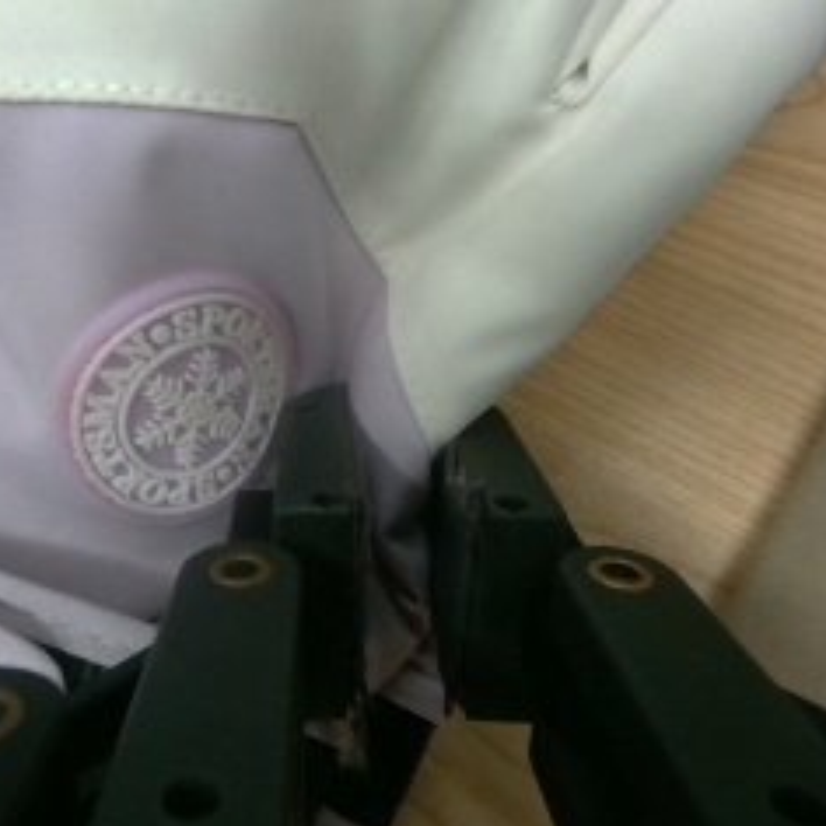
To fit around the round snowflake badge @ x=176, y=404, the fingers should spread 23 millimeters.
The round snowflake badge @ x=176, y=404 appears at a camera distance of 81 millimeters.
